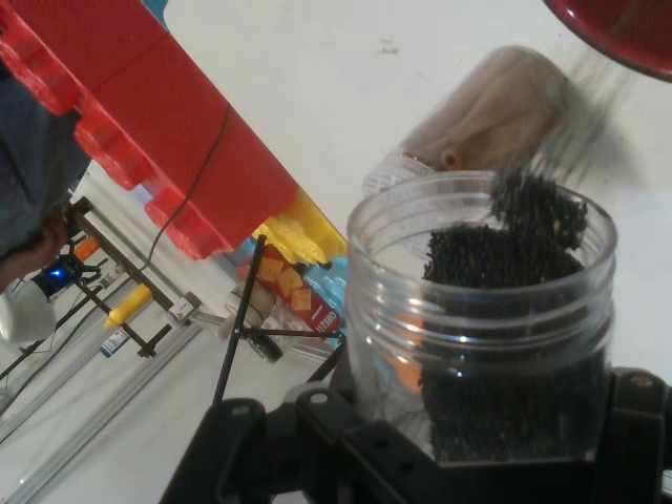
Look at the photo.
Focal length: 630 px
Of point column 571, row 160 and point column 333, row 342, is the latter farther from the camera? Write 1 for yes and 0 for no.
1

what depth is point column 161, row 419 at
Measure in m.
2.20 m

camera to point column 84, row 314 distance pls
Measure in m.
2.61 m

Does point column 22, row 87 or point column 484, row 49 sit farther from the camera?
point column 22, row 87

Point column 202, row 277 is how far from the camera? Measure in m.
1.61 m

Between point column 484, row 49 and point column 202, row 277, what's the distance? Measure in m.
1.32 m

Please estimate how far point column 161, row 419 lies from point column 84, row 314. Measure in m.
0.68 m

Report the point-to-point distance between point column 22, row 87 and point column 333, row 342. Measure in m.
0.72 m

